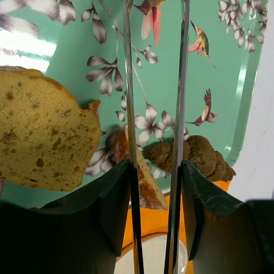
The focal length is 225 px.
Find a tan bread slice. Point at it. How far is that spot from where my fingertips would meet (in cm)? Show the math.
Where the fingertips would meet: pixel (156, 164), depth: about 14.9 cm
Tan bread slice: pixel (38, 138), depth: about 16.8 cm
Forward = object depth - fingertip depth = 16.8 - 14.9 = 1.9 cm
Right of the fingertips: about -9.0 cm
Down from the fingertips: about -1.8 cm
Distance = sqrt(forward^2 + right^2 + down^2) = sqrt(1.9^2 + (-9.0)^2 + (-1.8)^2) = 9.4 cm
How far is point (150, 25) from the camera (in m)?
0.24
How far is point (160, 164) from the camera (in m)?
0.28
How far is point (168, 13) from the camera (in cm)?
25.3
